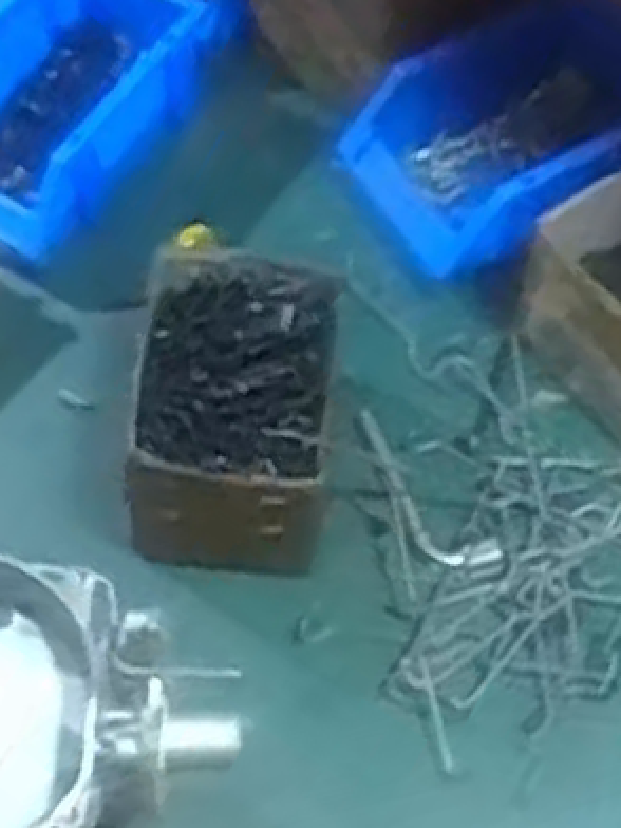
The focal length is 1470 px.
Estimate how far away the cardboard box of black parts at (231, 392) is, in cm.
76.3
